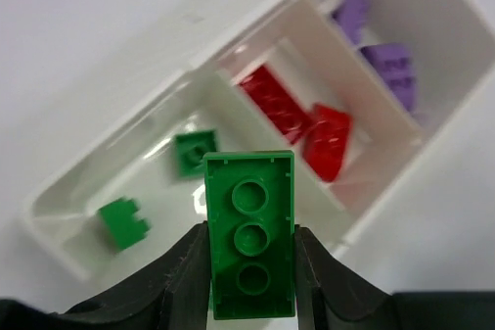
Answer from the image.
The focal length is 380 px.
Input: From the camera's view, would pushing the purple plastic toy brick seen at (350, 15) on its left side make it slide toward the red lego seen at (261, 85)?
Output: No.
Input: Hit the purple plastic toy brick seen at (350, 15) from its right side, as seen in the image: would it move toward the picture's middle?
Output: Yes.
Input: If y counts upward from the bottom of the image, does max(y of the red lego seen at (261, 85), y of the purple plastic toy brick seen at (350, 15)) equal the y of the red lego seen at (261, 85)?
Output: No.
